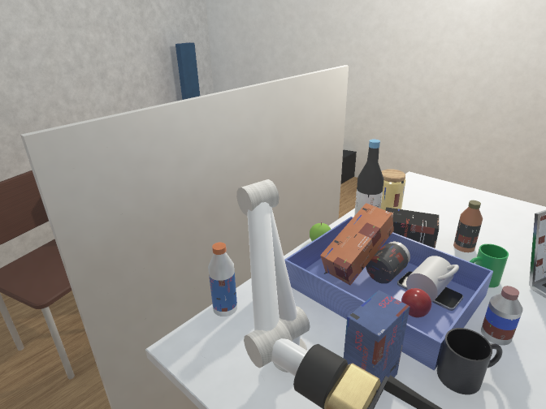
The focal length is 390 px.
Is the bottle at pixel column 222, row 281 out past 60 centimeters from the camera?
a. No b. Yes
b

Is the spot at column 249, row 191 less than 40 centimeters from the camera?
a. Yes b. No
b

what is distance of the jar at pixel column 393, row 189 to the camera
a. 238 centimeters b. 444 centimeters c. 830 centimeters d. 127 centimeters
d

Of the spot at column 348, row 299 and the spot at column 11, row 36, which sits deeper in the scene?
a. the spot at column 348, row 299 b. the spot at column 11, row 36
b

Where along the depth axis is the box at pixel column 357, row 243, counting from the camera?
a. 94 centimeters b. 61 centimeters
a

Between the box at pixel column 357, row 243 and the bottle at pixel column 222, row 281, what's the distance?
a. 20 centimeters b. 55 centimeters c. 91 centimeters d. 34 centimeters
d

Quick one: depth of the spot at column 320, row 265?
a. 255 centimeters b. 165 centimeters c. 107 centimeters d. 394 centimeters
c

the depth at the spot at column 466, row 323?
a. 87 centimeters b. 42 centimeters c. 181 centimeters
a

